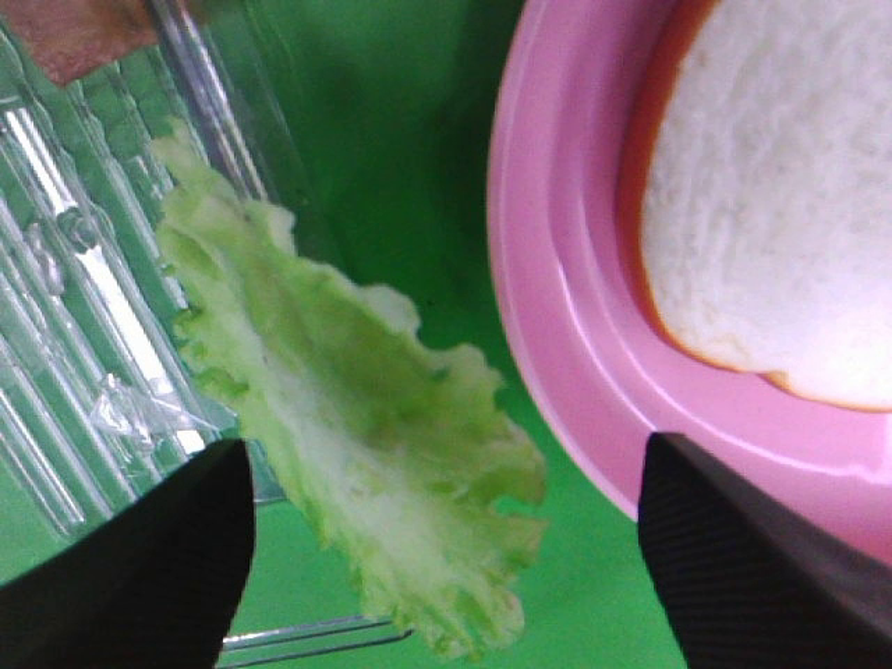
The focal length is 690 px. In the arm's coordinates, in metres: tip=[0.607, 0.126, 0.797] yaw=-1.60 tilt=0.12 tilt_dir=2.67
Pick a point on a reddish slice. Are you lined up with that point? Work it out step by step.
Reddish slice: at (77, 34)
Spot straight below the gripper: (442, 484)
Offset right in the image ≈ -0.083 m
Offset up in the image ≈ 0.066 m
Image right, in the arm's axes = (cos(yaw), sin(yaw)) = (cos(-1.60), sin(-1.60)) = (-0.029, -1.000)
Image up, in the arm's axes = (-sin(yaw), cos(yaw)) = (1.000, -0.029)
Move = offset right × image right + offset up × image up = -0.083 × (-0.029, -1.000) + 0.066 × (1.000, -0.029) = (0.068, 0.081) m
Target = tip + move = (0.607, 0.126) + (0.068, 0.081) = (0.675, 0.207) m
Distance to move = √(0.068² + 0.081²) = 0.106 m
Lined up (within 0.02 m)? 0.106 ≥ 0.02, so no
